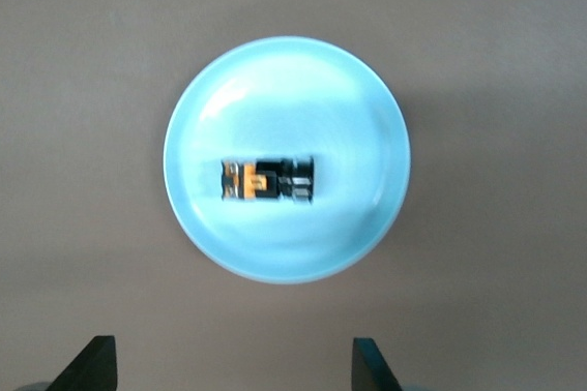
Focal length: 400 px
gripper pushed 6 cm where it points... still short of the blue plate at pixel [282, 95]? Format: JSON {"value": true}
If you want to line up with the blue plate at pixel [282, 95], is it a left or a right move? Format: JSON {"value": "right"}
